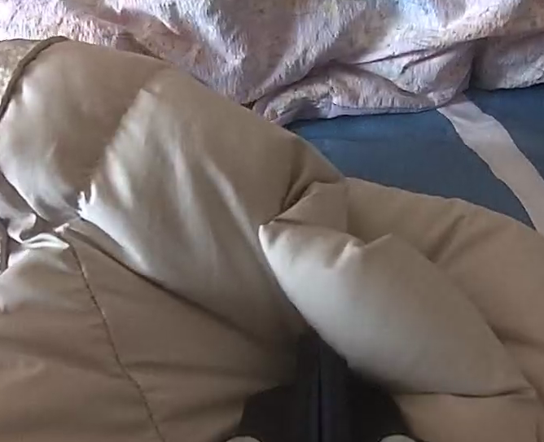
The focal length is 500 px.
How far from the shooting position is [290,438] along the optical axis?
82 mm

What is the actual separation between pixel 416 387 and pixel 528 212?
0.17m

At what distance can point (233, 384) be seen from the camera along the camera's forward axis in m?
0.11

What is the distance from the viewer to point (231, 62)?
300 mm

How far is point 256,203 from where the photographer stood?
11.2 cm

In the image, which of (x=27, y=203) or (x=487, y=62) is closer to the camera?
(x=27, y=203)

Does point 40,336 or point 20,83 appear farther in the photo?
point 20,83

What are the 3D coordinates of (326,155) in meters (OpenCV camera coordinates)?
(0.033, -0.040, 0.302)

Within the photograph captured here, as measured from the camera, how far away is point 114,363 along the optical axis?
0.10 meters

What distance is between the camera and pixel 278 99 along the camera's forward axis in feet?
1.07

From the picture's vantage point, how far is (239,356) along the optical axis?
112 mm

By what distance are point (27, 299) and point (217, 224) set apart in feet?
0.15

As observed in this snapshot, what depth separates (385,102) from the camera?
324 mm

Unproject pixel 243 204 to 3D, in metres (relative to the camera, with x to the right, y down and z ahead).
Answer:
(-0.006, -0.004, 0.111)

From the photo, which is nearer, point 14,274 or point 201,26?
point 14,274

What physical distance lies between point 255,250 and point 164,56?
221mm

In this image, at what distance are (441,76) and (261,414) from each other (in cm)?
28.0

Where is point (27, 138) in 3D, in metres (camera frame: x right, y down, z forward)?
(-0.061, -0.020, 0.113)

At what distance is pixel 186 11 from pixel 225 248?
0.694 feet

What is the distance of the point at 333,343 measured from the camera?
101 millimetres

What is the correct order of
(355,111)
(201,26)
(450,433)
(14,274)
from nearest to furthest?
1. (450,433)
2. (14,274)
3. (201,26)
4. (355,111)

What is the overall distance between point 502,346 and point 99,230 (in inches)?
3.66

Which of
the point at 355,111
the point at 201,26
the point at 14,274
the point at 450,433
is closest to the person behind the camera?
the point at 450,433
